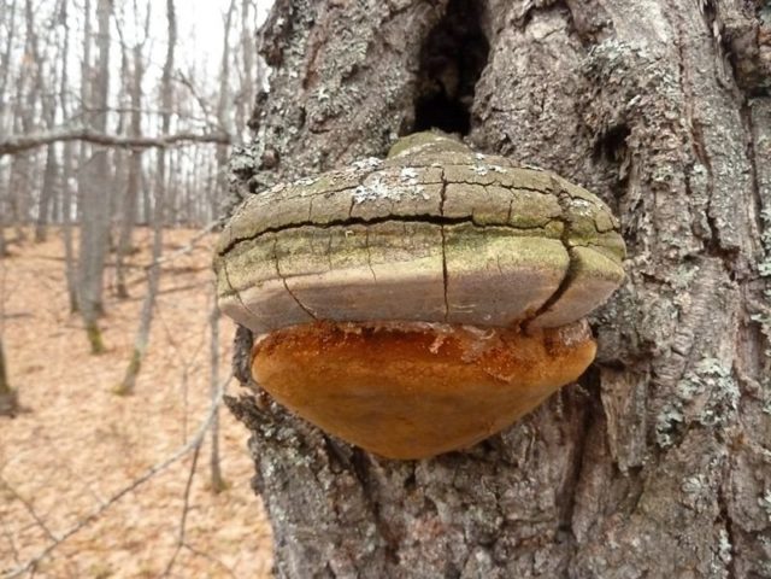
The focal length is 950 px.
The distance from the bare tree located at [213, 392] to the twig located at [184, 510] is 1.57 m.
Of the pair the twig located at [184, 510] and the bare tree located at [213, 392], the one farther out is the bare tree.
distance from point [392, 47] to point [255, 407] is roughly 0.65 m
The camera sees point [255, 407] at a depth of 1.57 m.
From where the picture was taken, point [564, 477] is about 1.49 m away.
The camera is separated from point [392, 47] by 1.64 m.
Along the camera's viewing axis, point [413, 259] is 1.22 m out.
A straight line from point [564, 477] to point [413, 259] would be 0.49 m long.
